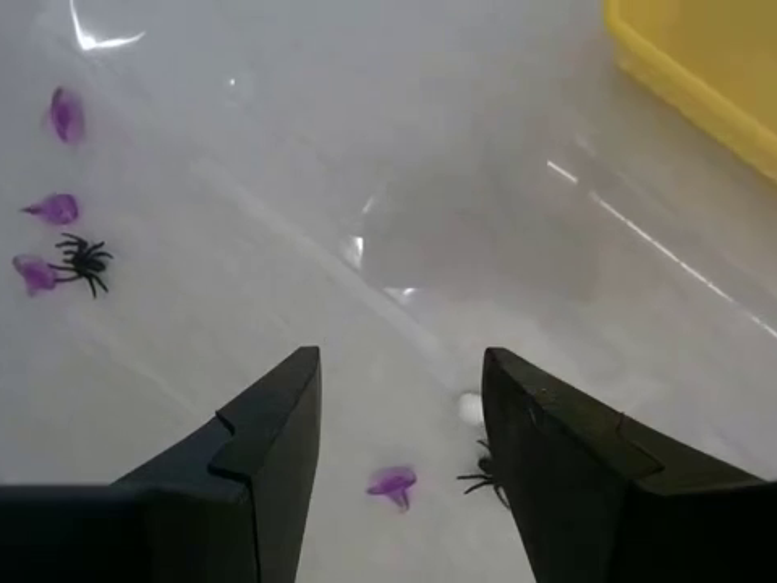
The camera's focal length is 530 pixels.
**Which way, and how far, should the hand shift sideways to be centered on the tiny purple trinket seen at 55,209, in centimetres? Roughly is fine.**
Left by 16 cm.

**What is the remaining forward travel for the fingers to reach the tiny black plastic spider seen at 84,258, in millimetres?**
152 mm.

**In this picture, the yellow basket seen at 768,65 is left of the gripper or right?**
Right.

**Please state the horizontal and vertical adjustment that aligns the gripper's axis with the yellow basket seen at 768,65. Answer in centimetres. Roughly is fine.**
Right by 13 cm / up by 7 cm.

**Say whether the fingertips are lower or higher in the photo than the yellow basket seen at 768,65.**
Lower.

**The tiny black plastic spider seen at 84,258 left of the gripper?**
Yes.

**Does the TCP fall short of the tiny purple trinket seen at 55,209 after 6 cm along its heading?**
Yes.

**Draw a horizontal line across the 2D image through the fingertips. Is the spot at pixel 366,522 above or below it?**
Below.

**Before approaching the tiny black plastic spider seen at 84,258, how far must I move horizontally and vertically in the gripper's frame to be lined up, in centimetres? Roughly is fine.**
Left by 15 cm / down by 2 cm.

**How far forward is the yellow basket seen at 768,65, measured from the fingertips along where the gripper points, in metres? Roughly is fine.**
0.11 m.

